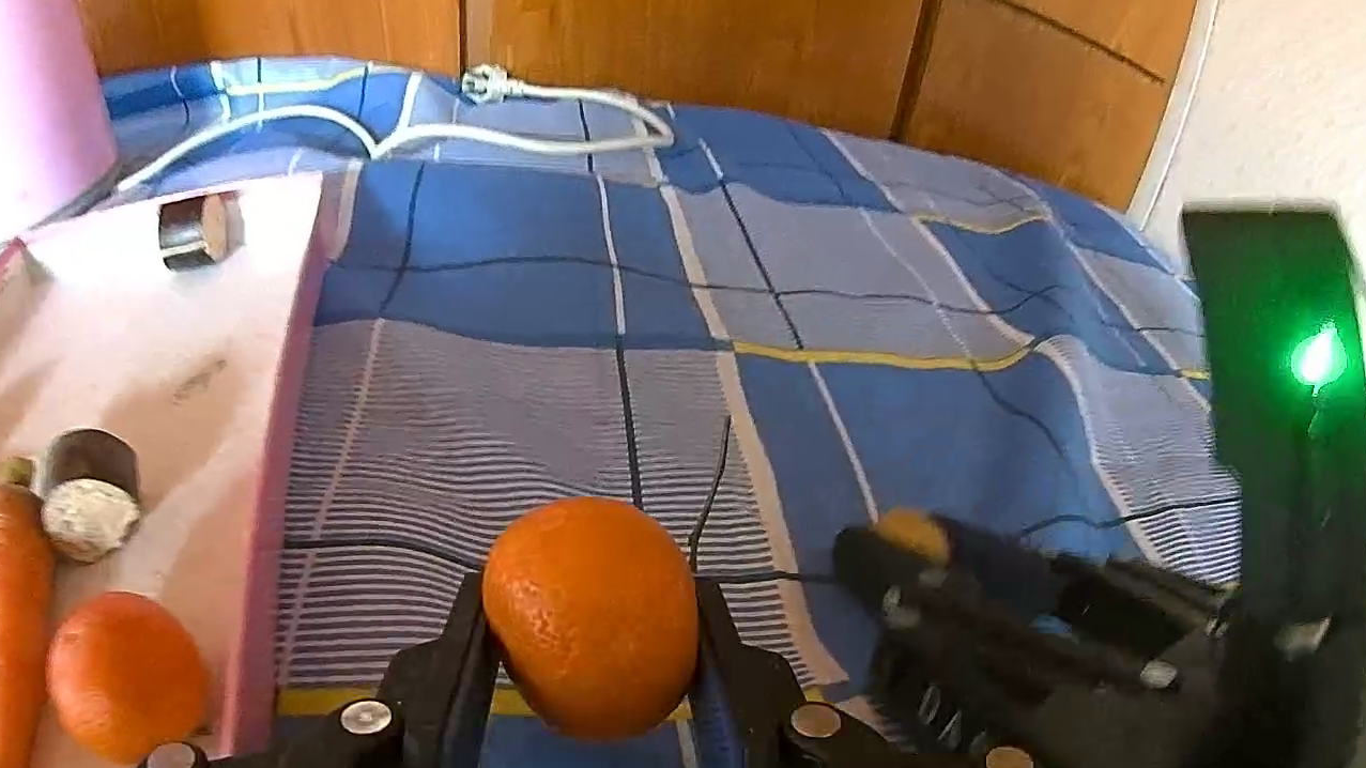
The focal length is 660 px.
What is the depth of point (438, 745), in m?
0.074
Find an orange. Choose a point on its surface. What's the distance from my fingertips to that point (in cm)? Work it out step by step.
Where the fingertips would meet: pixel (585, 591), depth ≈ 13.1 cm
Orange: pixel (589, 584), depth ≈ 9.6 cm
Forward = object depth - fingertip depth = 9.6 - 13.1 = -3.5 cm
Right of the fingertips ≈ 0.1 cm
Down from the fingertips ≈ -1.0 cm
Total distance = sqrt(forward^2 + right^2 + down^2) = sqrt((-3.5)^2 + 0.1^2 + (-1.0)^2) = 3.6 cm
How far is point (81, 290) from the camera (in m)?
0.247
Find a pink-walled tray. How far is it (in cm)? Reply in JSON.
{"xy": [78, 328], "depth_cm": 22.7}
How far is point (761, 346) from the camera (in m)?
0.262
